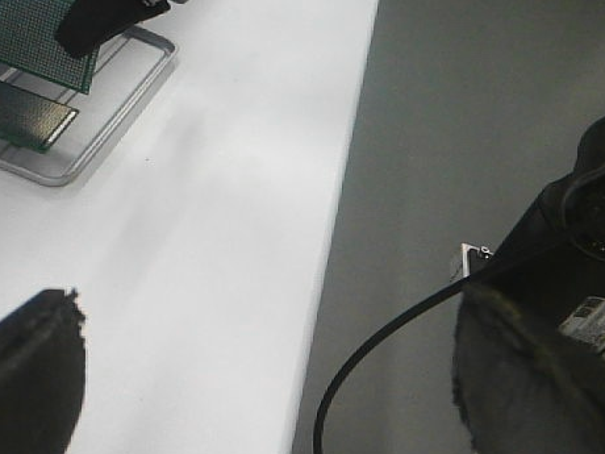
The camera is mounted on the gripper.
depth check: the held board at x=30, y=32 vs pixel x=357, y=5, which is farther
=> Pixel x=357, y=5
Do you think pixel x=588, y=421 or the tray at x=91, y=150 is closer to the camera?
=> Pixel x=588, y=421
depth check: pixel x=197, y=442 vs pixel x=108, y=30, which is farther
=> Pixel x=108, y=30
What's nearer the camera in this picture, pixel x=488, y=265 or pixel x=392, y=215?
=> Pixel x=488, y=265
